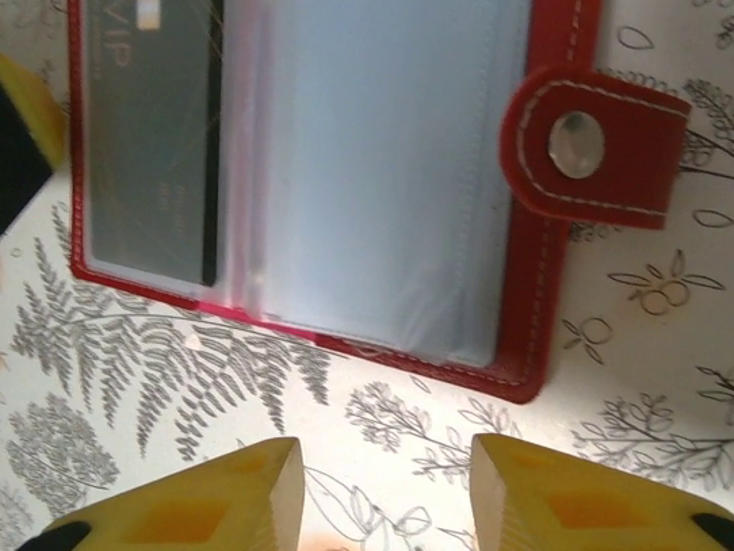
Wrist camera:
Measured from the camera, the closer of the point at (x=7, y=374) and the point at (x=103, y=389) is the point at (x=103, y=389).
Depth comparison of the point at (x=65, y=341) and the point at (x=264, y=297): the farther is the point at (x=65, y=341).
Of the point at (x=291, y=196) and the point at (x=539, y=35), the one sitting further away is the point at (x=291, y=196).
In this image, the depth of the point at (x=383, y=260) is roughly 124 mm.
